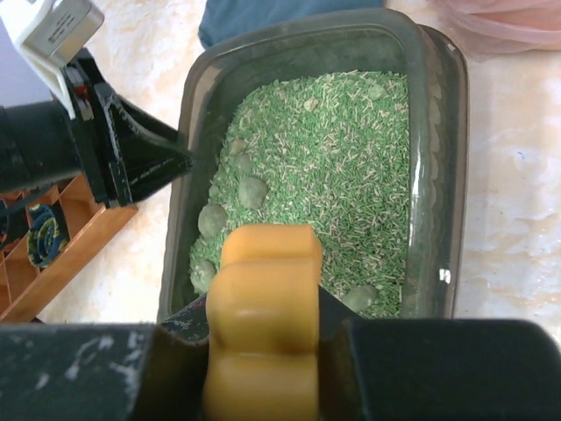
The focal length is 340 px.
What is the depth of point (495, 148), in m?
0.286
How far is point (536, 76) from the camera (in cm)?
28.0
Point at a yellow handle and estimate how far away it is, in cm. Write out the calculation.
Position in the image: (261, 298)
Edges: (209, 322), (318, 324)
Span in pixels = √((318 − 209)² + (324 − 322)²) = 109 px
Real span ≈ 2.1 cm
Depth = focal length × real span / span in pixels = 340 × 2.1 / 109 = 6.6 cm
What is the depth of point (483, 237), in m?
0.279
